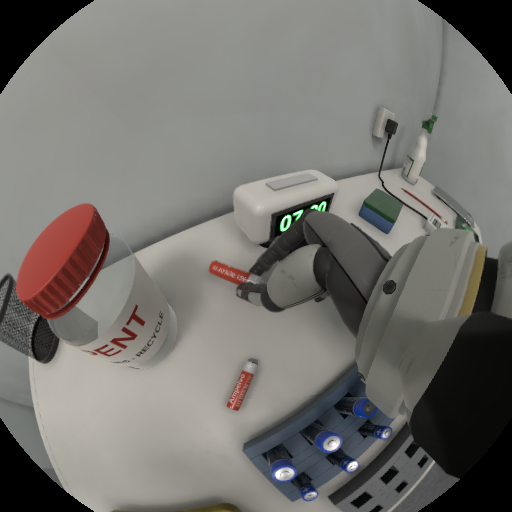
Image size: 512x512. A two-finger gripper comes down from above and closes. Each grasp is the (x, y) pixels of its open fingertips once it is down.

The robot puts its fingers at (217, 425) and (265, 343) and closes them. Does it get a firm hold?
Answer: Yes

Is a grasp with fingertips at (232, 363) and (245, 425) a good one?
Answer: No

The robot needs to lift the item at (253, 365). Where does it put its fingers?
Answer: [[224, 377], [261, 392]]

